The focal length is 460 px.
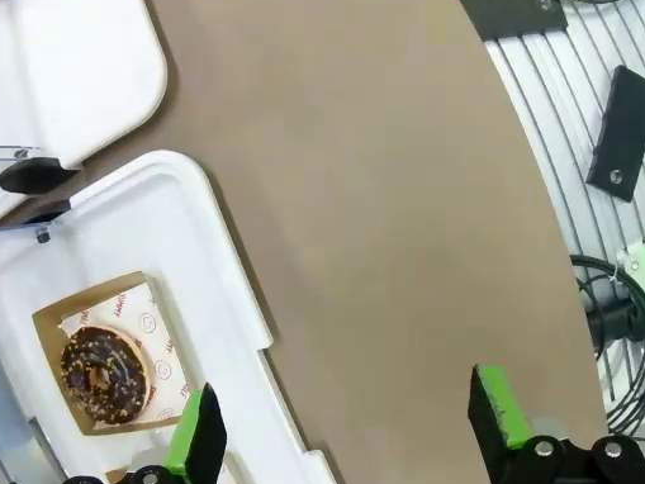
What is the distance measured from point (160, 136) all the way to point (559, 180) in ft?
1.354

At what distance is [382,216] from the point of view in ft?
1.153

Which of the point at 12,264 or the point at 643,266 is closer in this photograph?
the point at 12,264

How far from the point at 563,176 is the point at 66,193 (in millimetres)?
517

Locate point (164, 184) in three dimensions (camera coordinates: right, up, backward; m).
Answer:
(-0.130, 0.048, -0.361)

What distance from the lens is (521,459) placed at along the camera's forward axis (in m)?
0.087

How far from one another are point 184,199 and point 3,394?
29.6cm

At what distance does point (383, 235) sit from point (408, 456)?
0.638 feet

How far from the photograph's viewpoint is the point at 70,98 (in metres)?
0.373

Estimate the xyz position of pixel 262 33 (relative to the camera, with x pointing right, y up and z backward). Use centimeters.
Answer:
(-4.8, 17.2, -35.0)

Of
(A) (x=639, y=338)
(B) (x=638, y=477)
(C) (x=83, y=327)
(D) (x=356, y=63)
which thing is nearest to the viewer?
(B) (x=638, y=477)

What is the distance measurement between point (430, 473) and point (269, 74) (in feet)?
1.206

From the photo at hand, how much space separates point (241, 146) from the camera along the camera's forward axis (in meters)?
0.362

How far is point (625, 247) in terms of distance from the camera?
1.485 feet

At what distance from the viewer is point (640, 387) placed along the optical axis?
428 millimetres

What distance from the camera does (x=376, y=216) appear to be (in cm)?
35.2

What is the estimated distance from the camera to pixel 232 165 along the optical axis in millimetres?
364

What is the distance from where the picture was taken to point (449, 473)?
362 mm

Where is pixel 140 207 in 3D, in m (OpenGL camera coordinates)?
(-0.154, 0.030, -0.368)

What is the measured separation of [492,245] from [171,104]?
0.288 meters

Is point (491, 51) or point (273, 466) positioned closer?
point (273, 466)

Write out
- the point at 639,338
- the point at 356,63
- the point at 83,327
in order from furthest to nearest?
the point at 639,338 > the point at 83,327 > the point at 356,63

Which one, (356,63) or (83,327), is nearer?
(356,63)
